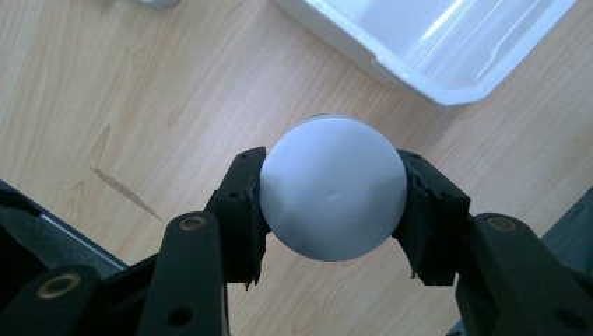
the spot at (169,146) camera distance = 11.9 inches
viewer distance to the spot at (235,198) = 3.1 inches
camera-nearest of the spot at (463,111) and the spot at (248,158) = The spot at (248,158)
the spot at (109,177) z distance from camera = 12.4 inches
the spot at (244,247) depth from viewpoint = 3.1 inches
